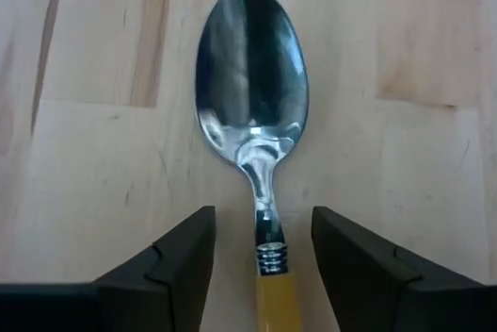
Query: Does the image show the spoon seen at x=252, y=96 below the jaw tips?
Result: no
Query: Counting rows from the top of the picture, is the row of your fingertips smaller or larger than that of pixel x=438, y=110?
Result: larger
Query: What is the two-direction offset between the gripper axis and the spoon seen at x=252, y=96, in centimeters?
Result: left: 0.5 centimeters, then up: 4.2 centimeters
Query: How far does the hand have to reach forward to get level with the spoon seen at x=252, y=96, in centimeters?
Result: 1.1 centimeters
